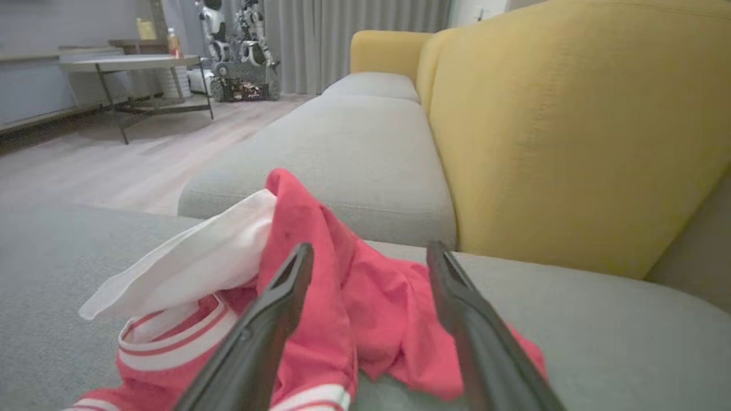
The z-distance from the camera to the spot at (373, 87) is 5.4 ft.
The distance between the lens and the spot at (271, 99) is 9.8 ft.
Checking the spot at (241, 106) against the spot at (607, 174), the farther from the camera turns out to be the spot at (241, 106).
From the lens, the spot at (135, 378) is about 0.6 ft away.
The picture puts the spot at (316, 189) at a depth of 1.7 ft.
